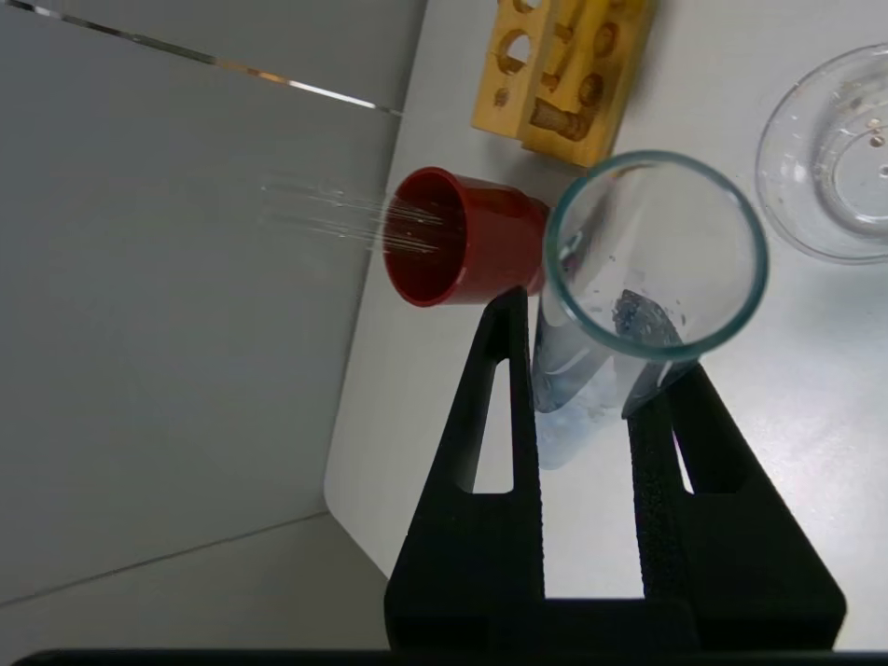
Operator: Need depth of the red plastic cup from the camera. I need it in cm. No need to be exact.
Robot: 40 cm
